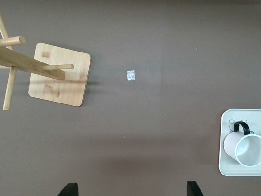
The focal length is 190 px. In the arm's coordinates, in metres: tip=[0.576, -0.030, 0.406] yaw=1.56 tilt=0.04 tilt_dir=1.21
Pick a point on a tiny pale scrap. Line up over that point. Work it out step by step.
Tiny pale scrap: pixel (130, 74)
Going straight down, the gripper lands at: (137, 123)
Offset right in the image ≈ -0.020 m
Offset up in the image ≈ 0.148 m
Image right, in the arm's axes = (cos(yaw), sin(yaw)) = (cos(1.56), sin(1.56)) = (0.011, 1.000)
Image up, in the arm's axes = (-sin(yaw), cos(yaw)) = (-1.000, 0.011)
Move = offset right · image right + offset up · image up = -0.020 · (0.011, 1.000) + 0.148 · (-1.000, 0.011) = (-0.148, -0.018) m
Goal = tip + move = (0.576, -0.030) + (-0.148, -0.018) = (0.428, -0.048) m
Length of the move = √((-0.148)² + (-0.018)²) = 0.149 m
Already lined up (within 0.02 m)? 0.149 ≥ 0.02, so no
